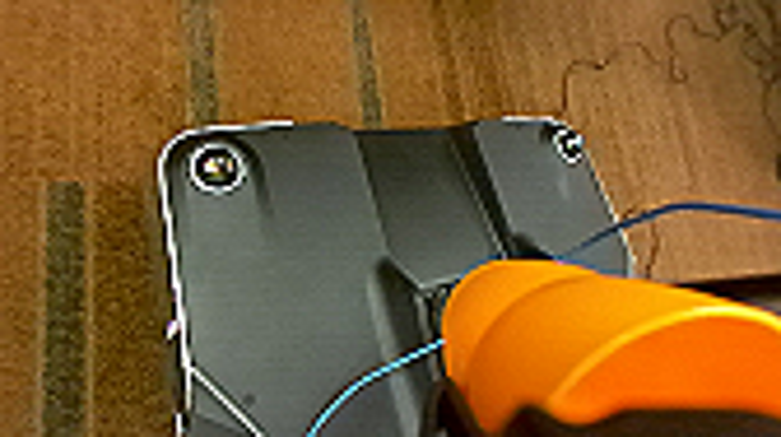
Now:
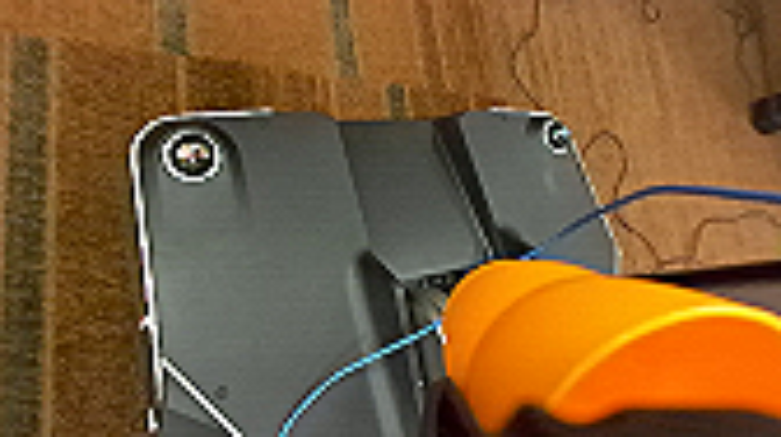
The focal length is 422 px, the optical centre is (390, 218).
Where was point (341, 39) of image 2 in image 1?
[364, 96]
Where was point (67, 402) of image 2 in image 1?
out of view
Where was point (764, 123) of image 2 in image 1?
out of view
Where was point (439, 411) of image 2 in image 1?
on the gripper
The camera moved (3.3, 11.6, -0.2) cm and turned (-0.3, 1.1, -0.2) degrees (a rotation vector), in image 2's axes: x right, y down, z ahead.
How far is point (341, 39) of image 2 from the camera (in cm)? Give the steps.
Same point in image 1: (364, 96)
Lens distortion: small
Without the rotation = (364, 96) rotated by (0.3, -1.1, 0.2) degrees = (356, 93)
Shift in y = 93 - 39 = 54 px
Pixels from centre = 93 - 218 = -125 px
Depth = (focal length * move down - pixels from centre * move ahead) / shift = (422 * 11.6 - (-125) * (-0.2)) / 54 = (4895.2 - 25) / 54 = 4870.2 / 54 = 90.2 cm
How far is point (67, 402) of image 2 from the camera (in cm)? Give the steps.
Same point in image 1: out of view, so can't triangulate
Depth by eye ≈ 56.6 cm
